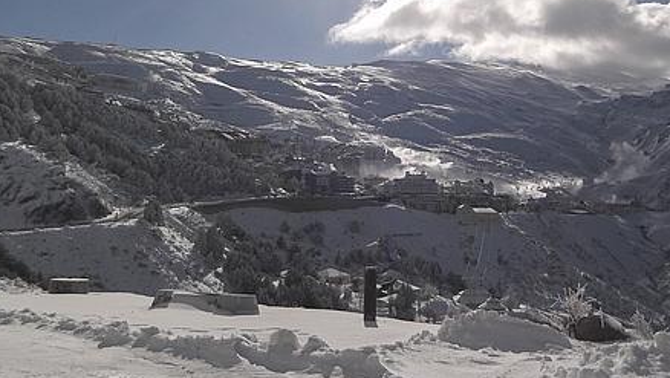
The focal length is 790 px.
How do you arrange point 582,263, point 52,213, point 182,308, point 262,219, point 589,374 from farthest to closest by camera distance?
point 582,263 > point 262,219 > point 52,213 > point 182,308 > point 589,374

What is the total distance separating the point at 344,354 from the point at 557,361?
3.07m

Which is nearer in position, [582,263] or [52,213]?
[52,213]

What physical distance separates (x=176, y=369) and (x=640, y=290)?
243ft

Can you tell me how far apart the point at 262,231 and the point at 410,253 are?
40.5 feet

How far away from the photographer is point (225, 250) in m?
47.0

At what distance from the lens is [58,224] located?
149ft

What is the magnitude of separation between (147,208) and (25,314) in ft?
106

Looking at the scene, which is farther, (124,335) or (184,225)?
(184,225)

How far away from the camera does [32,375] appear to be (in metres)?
9.43

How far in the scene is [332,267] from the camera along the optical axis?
56.5 meters

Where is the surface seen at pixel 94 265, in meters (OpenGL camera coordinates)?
(-11.64, -3.69, -39.38)

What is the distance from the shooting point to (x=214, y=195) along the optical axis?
74.4 metres

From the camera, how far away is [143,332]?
11509mm

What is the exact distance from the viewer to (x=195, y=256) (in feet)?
144

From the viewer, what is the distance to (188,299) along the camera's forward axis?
17.9 m

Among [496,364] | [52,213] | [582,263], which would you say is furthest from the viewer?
[582,263]

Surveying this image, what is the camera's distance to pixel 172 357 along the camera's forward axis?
34.7ft

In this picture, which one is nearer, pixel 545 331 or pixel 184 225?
pixel 545 331

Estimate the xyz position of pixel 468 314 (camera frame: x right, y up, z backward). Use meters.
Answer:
(2.20, -2.06, -12.98)

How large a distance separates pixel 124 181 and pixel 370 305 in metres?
48.1

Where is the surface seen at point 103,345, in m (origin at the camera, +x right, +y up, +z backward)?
(-3.24, -2.18, -11.42)

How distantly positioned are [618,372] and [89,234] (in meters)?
35.9
